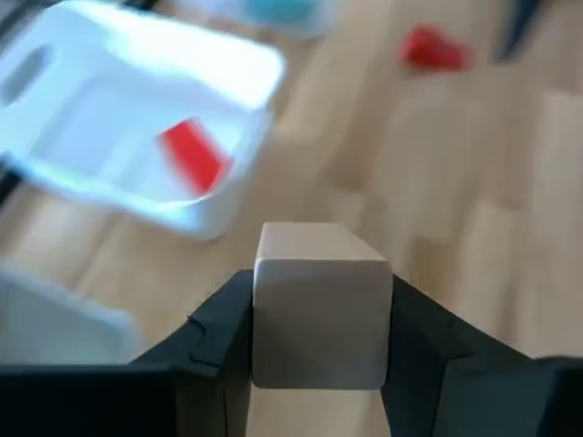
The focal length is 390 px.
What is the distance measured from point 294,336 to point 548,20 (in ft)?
1.645

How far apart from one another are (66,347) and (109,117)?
205mm

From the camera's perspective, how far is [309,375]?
8.5 centimetres

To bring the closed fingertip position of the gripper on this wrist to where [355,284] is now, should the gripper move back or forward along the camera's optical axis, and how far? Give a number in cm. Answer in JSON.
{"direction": "back", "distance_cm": 2.7}

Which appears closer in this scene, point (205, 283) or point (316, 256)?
point (316, 256)

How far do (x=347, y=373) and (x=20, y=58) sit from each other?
0.338 meters

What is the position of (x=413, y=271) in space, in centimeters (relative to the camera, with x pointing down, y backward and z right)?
(4.0, -30.2, 9.3)

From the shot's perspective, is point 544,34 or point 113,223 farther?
point 544,34

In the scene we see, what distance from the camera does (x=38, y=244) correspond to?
30.4 cm

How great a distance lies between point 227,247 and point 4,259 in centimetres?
17.6

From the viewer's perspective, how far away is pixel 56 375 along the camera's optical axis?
0.034 meters

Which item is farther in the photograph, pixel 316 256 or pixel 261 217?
pixel 261 217

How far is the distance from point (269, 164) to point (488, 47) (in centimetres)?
26.4

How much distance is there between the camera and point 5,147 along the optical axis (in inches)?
11.07

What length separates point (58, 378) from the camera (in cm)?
3.4

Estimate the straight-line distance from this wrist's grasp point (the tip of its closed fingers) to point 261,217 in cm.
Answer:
21.3

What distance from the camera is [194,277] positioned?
29.6 cm

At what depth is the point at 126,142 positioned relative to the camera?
1.130ft

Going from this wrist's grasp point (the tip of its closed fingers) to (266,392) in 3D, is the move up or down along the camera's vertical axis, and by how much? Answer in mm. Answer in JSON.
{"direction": "down", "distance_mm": 97}

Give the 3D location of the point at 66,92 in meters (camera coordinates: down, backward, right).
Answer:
(-0.112, -0.342, -0.201)

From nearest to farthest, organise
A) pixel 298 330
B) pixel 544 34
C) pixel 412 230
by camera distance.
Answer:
pixel 298 330
pixel 412 230
pixel 544 34

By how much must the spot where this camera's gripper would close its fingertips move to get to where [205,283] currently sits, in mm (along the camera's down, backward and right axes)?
(29, -185, -70)

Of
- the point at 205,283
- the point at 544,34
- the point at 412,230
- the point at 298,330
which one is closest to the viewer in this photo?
the point at 298,330

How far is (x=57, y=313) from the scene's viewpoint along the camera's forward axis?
0.278 metres

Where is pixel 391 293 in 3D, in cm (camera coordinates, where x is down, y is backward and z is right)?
(1.6, -8.4, 2.1)

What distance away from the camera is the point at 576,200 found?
0.331 meters

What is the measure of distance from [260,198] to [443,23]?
11.25 inches
